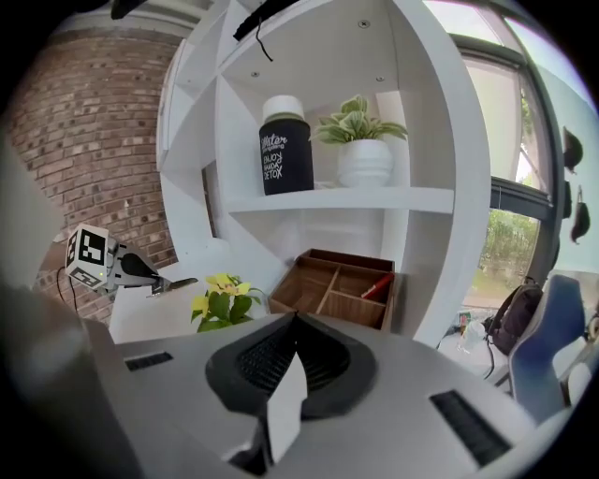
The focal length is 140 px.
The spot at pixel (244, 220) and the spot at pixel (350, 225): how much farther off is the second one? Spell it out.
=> Twenty centimetres
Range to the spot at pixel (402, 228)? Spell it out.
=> Thirty-three centimetres
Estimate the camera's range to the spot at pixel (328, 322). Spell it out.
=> Nine centimetres
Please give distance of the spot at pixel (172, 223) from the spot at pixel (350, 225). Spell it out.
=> Eighty-four centimetres
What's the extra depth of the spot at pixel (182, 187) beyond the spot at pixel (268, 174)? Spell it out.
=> Forty-two centimetres
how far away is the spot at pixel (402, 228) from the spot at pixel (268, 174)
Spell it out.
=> Thirty-six centimetres
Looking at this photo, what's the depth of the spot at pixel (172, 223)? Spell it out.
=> Fifty-nine centimetres
